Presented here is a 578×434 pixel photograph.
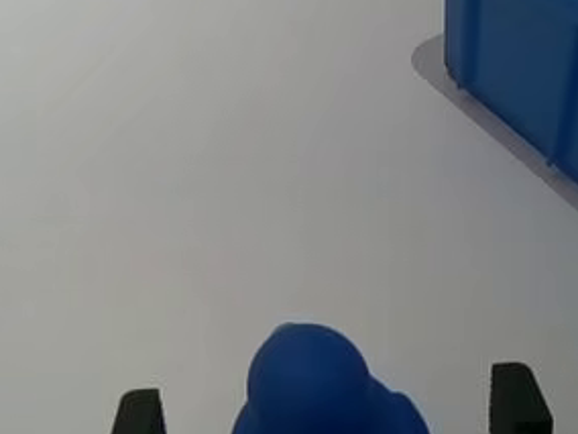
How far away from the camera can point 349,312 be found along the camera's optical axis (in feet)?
0.762

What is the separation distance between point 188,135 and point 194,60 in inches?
1.68

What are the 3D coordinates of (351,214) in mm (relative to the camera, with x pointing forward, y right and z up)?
(254, 20, 1)

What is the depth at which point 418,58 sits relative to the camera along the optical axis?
30.3 cm

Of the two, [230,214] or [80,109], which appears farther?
[80,109]

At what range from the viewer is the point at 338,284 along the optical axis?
9.39 inches

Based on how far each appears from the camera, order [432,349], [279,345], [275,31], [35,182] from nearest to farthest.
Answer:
[279,345] < [432,349] < [35,182] < [275,31]

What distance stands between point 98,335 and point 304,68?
129 millimetres

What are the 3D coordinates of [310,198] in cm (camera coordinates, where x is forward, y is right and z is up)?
(26.0, 0.7, 0.6)

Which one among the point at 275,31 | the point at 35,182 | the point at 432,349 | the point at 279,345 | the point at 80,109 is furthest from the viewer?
the point at 275,31

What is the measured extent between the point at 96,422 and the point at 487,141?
153 millimetres

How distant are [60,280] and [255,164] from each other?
0.241 ft

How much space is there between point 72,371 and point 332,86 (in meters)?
0.138

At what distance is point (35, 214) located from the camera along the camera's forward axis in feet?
0.860

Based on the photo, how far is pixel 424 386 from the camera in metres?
0.217

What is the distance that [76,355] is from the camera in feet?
0.747

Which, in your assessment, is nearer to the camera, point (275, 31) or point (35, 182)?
point (35, 182)

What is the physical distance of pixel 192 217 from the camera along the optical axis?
0.258m

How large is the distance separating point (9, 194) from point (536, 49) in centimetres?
17.7

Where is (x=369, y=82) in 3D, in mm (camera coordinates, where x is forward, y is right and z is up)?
(295, 30, 50)

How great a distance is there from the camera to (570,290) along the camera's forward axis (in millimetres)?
233

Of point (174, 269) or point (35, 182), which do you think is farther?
point (35, 182)

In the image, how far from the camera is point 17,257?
0.251 m
